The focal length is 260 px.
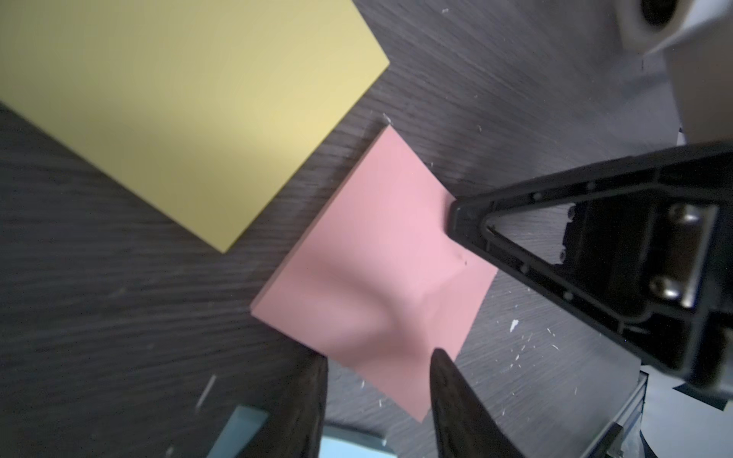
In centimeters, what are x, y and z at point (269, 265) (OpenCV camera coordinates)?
(-3.3, 1.4, 8.2)

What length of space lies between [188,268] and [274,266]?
2.3 cm

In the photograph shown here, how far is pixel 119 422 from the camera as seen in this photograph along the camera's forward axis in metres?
0.065

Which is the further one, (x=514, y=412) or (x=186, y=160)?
(x=514, y=412)

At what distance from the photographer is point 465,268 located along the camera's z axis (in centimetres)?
12.1

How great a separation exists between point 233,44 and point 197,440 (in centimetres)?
10.3

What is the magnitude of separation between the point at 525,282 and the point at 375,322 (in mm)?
58

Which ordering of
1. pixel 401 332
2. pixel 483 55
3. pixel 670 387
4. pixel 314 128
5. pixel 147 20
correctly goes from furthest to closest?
pixel 670 387 > pixel 483 55 > pixel 401 332 > pixel 314 128 > pixel 147 20

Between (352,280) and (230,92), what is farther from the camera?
(352,280)

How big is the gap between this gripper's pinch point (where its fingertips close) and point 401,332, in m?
0.016

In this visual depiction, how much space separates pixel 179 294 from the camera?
0.069 m

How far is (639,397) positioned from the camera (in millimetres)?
495

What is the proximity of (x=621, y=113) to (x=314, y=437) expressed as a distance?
36.5 cm

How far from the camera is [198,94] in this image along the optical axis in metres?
0.059

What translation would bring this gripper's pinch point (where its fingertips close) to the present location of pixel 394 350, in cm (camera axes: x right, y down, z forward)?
(0.8, -0.2, 0.6)

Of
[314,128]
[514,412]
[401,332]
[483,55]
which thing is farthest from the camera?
[514,412]

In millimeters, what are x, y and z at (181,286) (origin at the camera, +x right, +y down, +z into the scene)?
(-52, 17, 70)

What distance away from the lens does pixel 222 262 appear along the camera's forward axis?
0.074 m

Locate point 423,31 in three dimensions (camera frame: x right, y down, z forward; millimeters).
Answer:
(21, -72, 105)

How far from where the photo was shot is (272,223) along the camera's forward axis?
0.081 meters

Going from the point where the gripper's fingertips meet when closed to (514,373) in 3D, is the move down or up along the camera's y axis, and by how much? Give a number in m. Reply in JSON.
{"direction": "down", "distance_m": 0.055}

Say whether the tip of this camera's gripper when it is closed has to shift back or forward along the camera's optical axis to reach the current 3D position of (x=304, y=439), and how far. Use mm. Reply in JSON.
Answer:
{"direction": "back", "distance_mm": 24}

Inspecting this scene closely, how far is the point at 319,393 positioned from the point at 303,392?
0.015 m

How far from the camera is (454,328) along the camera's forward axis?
0.123m

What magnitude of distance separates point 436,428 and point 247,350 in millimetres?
67

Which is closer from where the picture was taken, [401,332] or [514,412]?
[401,332]

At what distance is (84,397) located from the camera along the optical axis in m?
0.061
